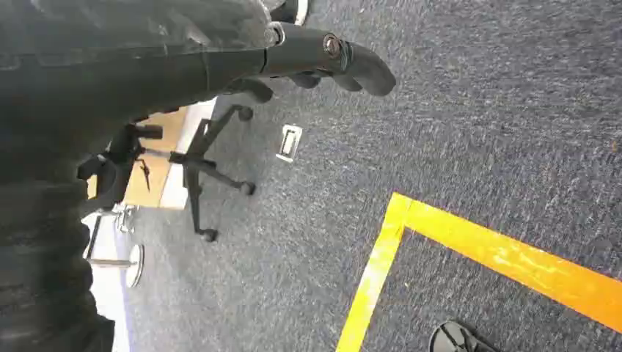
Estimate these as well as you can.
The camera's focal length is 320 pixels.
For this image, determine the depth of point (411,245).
Its depth is about 26.3 inches.
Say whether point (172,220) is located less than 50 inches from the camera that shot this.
No.
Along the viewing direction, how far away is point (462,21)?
Roughly 25.6 inches.
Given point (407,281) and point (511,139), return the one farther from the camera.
That's point (407,281).
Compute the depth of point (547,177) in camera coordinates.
The camera is 20.0 inches from point (547,177).
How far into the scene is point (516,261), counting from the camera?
Maybe 20.6 inches.
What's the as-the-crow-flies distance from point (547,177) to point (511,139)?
3.4 inches
